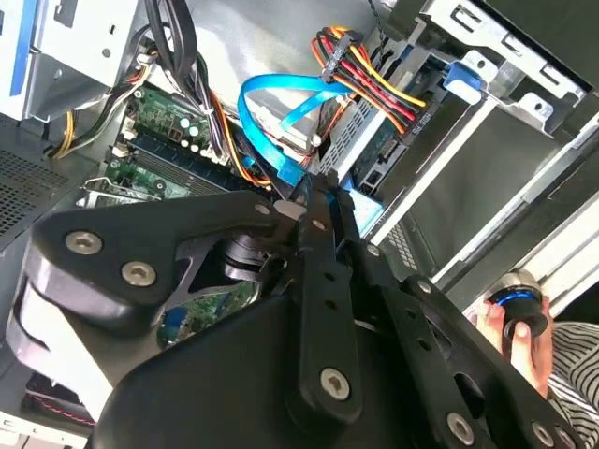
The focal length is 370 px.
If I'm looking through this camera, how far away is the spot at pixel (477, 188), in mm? The camera is 247 mm from the spot at pixel (477, 188).
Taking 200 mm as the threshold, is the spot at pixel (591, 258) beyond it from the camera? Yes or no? Yes
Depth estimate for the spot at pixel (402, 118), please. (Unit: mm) Around 174 mm.
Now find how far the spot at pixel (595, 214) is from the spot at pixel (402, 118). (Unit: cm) Just about 33.7 cm.
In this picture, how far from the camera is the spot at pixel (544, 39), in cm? Estimated at 14.0 cm.
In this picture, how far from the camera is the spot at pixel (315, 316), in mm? The depth is 76 mm.
